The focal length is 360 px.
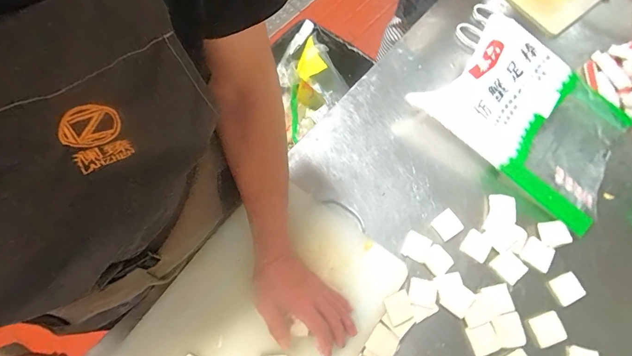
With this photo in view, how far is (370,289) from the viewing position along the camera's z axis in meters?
0.589

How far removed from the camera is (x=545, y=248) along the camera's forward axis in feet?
2.071

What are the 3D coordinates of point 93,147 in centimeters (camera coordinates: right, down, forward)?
(-14.6, -2.0, 23.8)

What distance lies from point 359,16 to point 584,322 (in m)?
1.768

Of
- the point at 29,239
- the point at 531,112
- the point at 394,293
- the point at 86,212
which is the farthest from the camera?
the point at 531,112

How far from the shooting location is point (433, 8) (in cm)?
84.7

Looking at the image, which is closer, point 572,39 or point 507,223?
point 507,223

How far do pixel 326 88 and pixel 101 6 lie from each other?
85.2cm

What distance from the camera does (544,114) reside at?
680 mm

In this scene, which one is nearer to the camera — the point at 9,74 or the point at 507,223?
the point at 9,74

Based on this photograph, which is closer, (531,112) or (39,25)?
(39,25)

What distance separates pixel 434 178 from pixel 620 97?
445 millimetres

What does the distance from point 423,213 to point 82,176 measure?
0.545 meters

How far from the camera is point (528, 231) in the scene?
643 millimetres

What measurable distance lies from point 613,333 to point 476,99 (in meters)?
0.578

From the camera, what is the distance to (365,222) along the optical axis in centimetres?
63.8

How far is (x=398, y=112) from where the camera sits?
2.396 feet

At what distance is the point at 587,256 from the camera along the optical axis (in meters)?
0.754

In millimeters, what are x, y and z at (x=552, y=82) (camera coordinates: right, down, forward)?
(446, -179, 682)

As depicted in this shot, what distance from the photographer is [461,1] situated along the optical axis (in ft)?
2.757

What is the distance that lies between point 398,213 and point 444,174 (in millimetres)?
126

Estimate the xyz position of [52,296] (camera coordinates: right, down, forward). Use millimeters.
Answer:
(-194, 87, 268)

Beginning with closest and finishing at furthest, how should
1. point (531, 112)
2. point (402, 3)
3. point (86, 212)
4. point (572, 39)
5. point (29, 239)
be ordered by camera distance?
point (29, 239) → point (86, 212) → point (531, 112) → point (572, 39) → point (402, 3)
